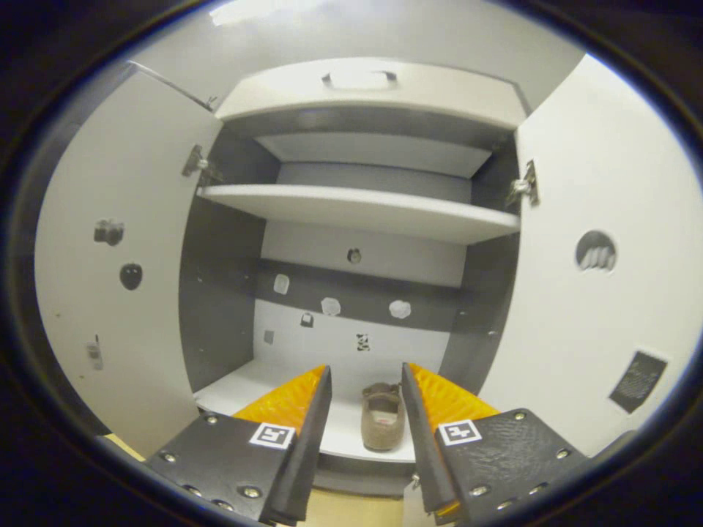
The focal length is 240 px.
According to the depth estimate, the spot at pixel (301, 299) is 553mm from the camera.
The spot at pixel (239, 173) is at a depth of 386mm.
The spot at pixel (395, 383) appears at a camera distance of 519mm.
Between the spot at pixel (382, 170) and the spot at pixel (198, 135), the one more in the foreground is the spot at pixel (198, 135).
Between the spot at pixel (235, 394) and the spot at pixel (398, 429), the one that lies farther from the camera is the spot at pixel (235, 394).
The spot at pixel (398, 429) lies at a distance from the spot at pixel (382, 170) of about 607mm.
